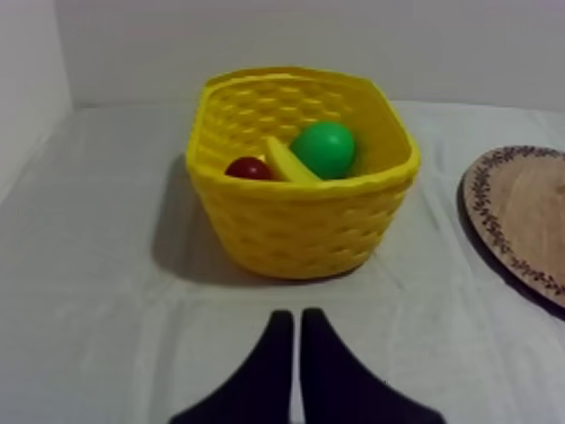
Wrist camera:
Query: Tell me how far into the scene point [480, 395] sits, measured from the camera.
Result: About 27.2cm.
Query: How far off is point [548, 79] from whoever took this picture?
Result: About 64.4cm.
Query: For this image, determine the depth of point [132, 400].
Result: About 28.0cm.
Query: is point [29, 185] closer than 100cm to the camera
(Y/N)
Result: Y.
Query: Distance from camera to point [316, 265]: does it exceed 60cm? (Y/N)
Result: N.
